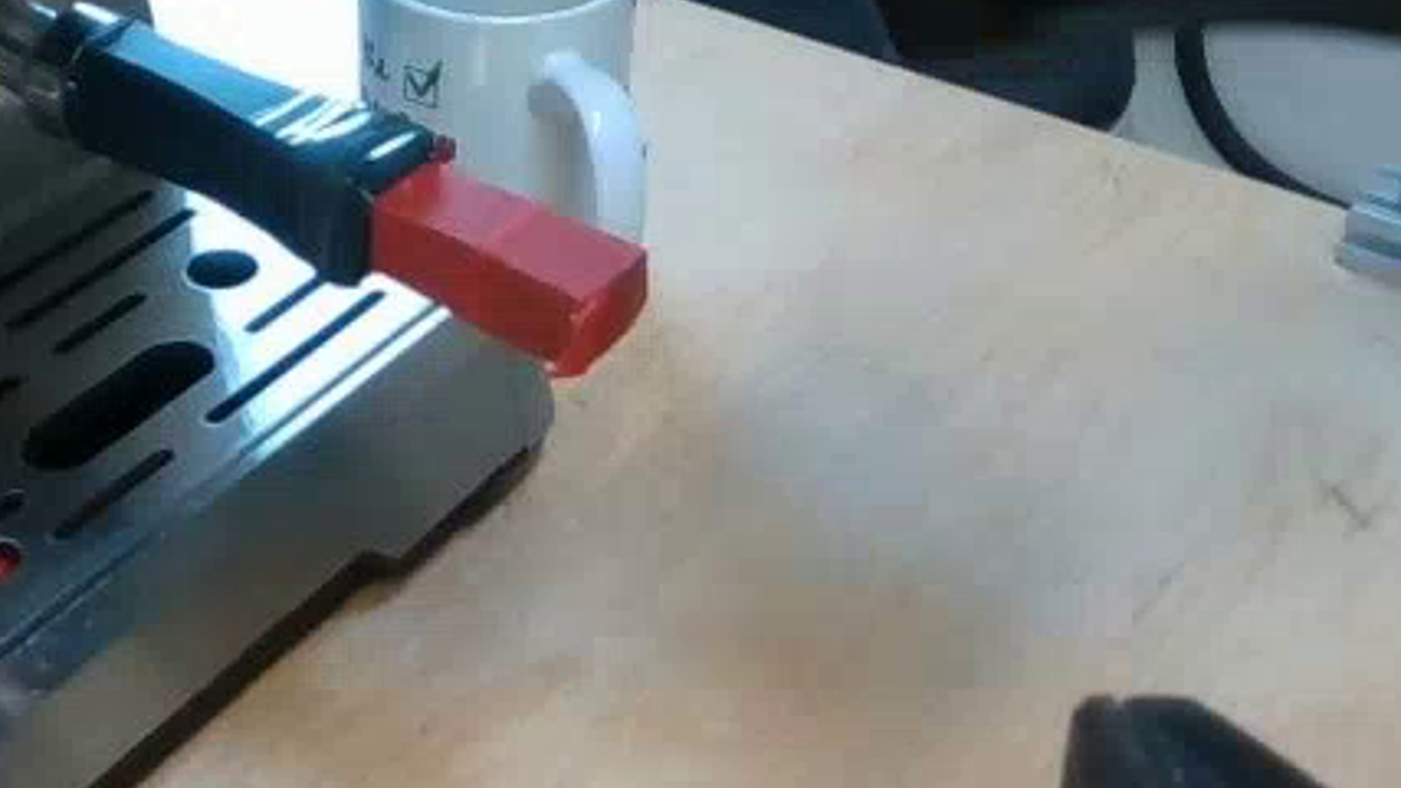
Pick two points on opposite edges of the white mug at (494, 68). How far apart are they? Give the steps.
Actual span ≈ 7.6 cm
Edge pixels: (362, 68), (628, 68)
Span in the image = 628 - 362 = 266 px
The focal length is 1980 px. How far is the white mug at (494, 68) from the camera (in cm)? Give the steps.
Distance from the camera = focal length · actual span / span in the image = 1980 · 7.6 / 266 = 56.6 cm
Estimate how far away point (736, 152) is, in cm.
67.3
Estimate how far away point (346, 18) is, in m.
0.738
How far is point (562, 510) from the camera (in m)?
0.523
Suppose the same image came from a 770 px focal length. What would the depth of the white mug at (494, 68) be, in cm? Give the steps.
Distance from the camera = focal length · actual span / span in the image = 770 · 7.6 / 266 = 22.0 cm
